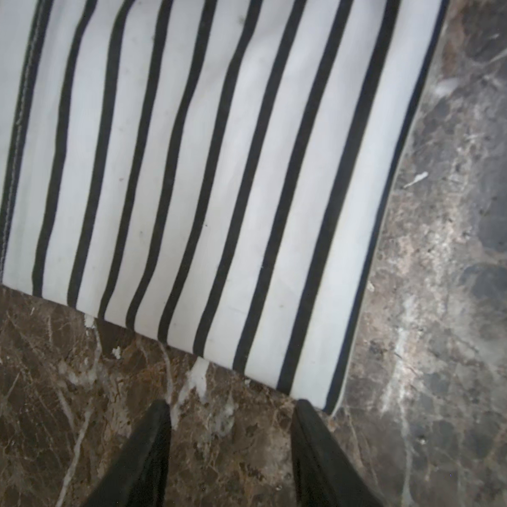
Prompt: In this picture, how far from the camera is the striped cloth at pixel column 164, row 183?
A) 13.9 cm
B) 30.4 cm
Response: A)

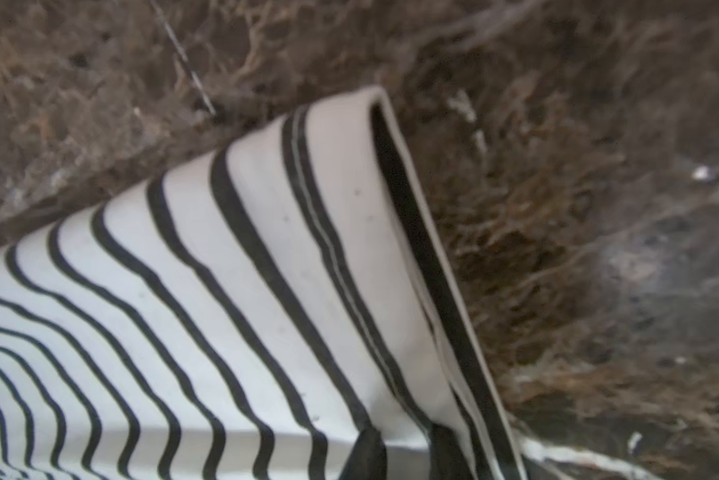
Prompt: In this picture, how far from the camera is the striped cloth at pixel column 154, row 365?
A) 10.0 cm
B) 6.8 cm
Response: A)

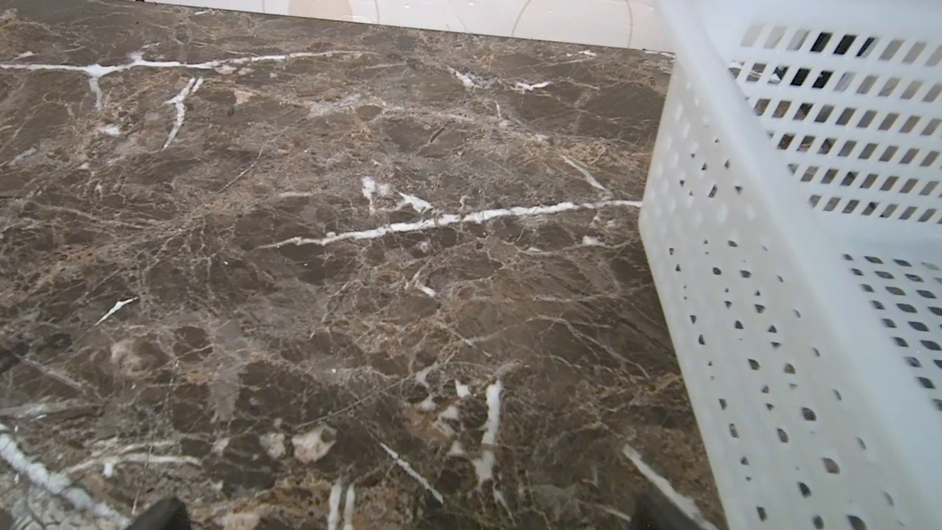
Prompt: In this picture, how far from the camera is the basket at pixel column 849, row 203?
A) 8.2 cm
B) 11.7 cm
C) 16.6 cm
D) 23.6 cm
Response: D)

